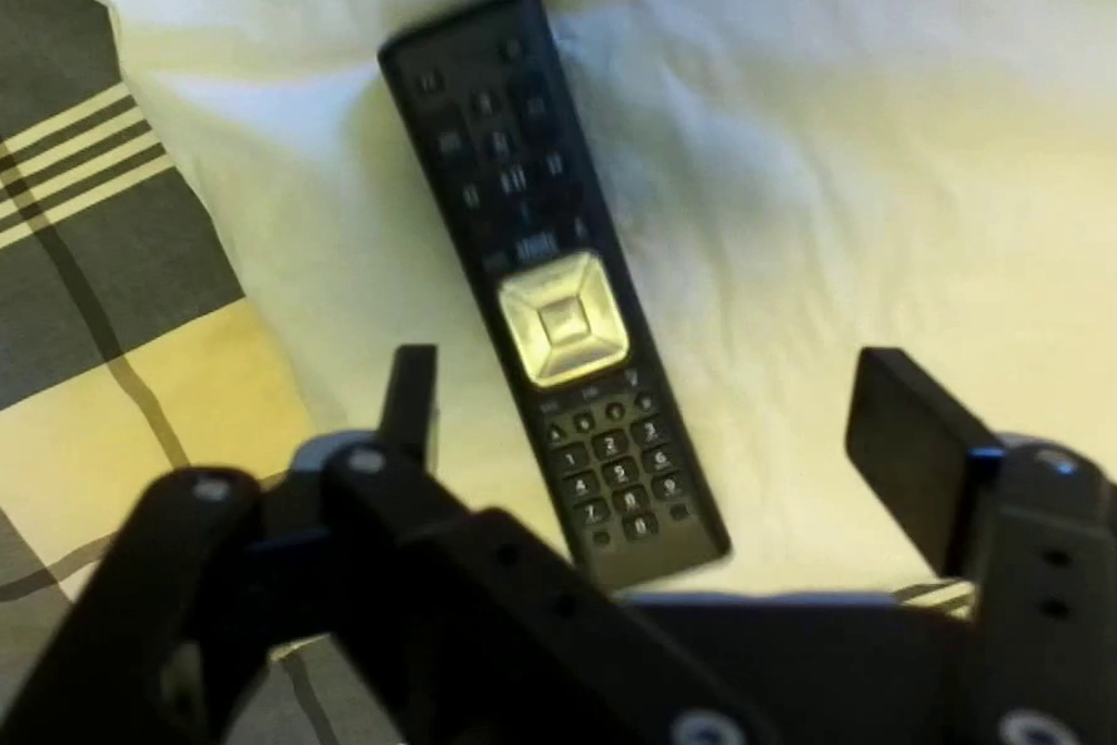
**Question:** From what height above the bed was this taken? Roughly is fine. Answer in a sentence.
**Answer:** The lens's height over the bed is 285 millimetres.

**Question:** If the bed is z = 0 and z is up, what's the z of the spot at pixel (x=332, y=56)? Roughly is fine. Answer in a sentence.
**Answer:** The spot at pixel (x=332, y=56) is 0 millimetres above the bed.

